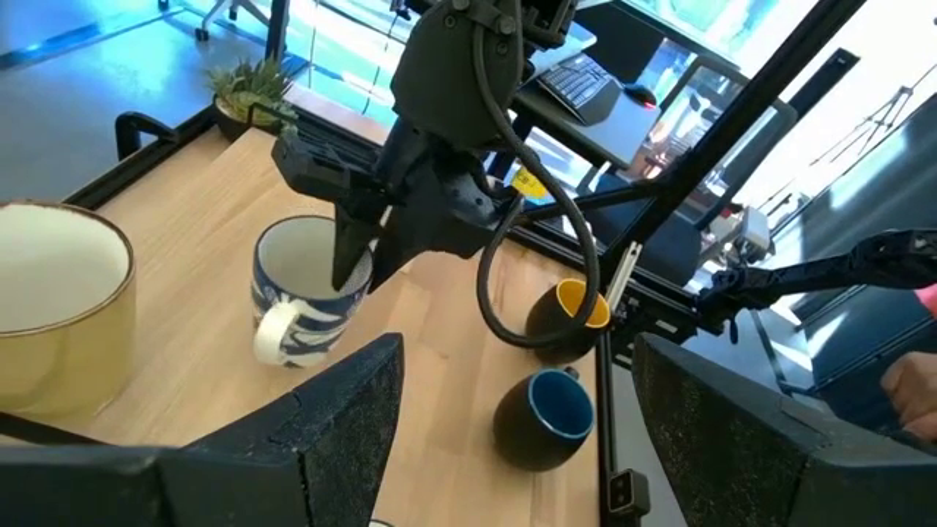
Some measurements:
How far in the gripper's pointing direction does the cream mug at pixel x=66, y=256 lie beyond the fingertips? -> 14.4 cm
is the gripper right of the blue-patterned mug at pixel x=303, y=312 -> Yes
Which way must you shift to be aligned with the cream mug at pixel x=66, y=256: left or right? -> Left
What forward advance puts the fingertips level with the blue-patterned mug at pixel x=303, y=312? -> 19.8 cm
